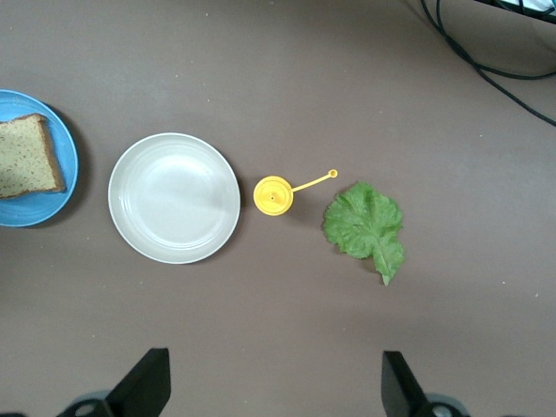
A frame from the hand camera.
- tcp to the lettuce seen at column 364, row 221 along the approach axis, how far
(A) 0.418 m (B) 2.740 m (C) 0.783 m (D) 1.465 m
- A
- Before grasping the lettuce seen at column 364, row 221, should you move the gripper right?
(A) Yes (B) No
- A
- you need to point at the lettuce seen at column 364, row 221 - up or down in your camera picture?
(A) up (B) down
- A
